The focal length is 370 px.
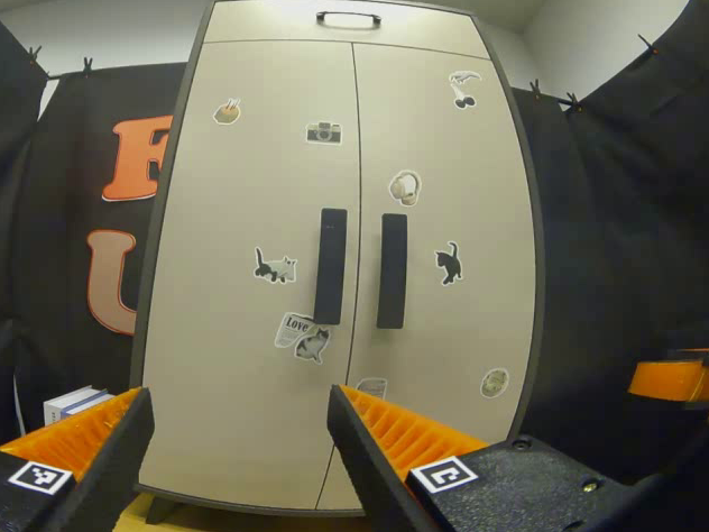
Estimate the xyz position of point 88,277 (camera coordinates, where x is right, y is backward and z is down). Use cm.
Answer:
(-67.8, -74.4, 5.8)

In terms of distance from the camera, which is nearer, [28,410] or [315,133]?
[315,133]

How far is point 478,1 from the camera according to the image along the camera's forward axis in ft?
4.789

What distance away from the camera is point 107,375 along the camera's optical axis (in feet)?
2.428

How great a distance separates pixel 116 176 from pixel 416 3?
2.942ft

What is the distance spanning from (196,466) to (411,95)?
0.655 meters

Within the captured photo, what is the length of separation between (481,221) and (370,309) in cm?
19.1

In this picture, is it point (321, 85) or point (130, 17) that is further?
point (130, 17)

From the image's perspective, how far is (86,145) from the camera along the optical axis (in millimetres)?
767

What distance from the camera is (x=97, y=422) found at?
0.095m

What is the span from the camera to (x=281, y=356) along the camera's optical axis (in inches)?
15.82

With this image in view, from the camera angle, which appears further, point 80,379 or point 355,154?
point 80,379

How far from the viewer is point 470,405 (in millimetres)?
426

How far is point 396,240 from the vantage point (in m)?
0.412

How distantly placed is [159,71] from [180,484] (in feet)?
4.043

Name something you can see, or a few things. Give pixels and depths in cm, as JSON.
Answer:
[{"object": "cabinet", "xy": [341, 258], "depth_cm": 39.8}]

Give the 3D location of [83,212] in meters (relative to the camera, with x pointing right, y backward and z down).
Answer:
(-0.719, -0.751, -0.147)

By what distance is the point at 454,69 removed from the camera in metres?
0.477
